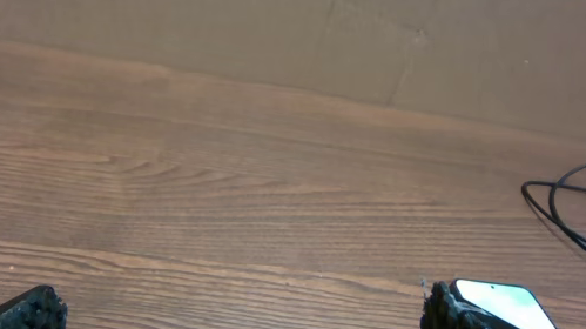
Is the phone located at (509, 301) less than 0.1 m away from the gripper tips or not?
no
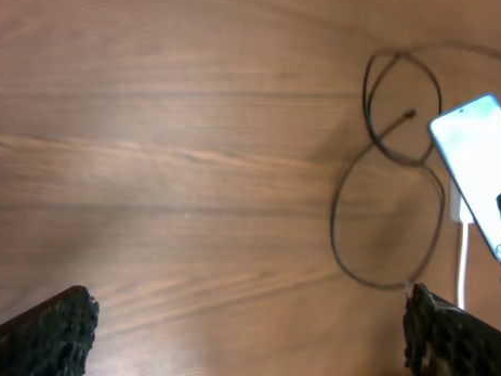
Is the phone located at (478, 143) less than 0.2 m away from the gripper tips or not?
no
